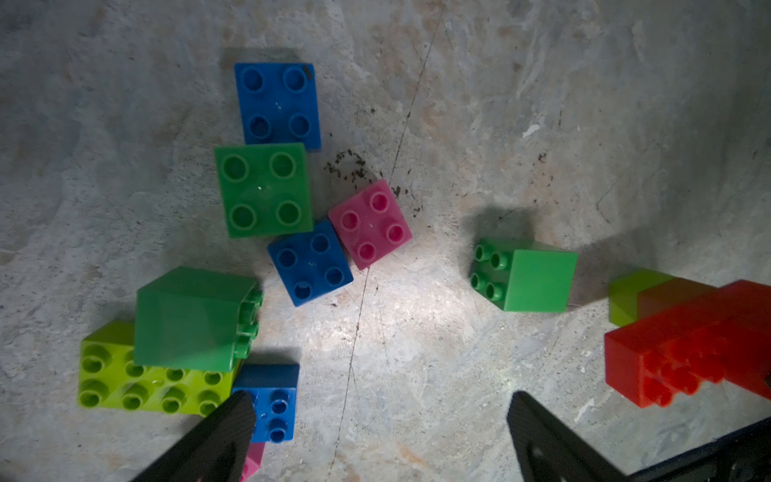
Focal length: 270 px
Check the wrist cam and decide if the hand goes up or down to aim at the loose bricks seen at (266,190).

up

The loose bricks seen at (266,190) - right of the hand or not?

no

What distance along the pointing axis separates the jaws from the loose bricks seen at (266,190) (m)? Number only.

0.038

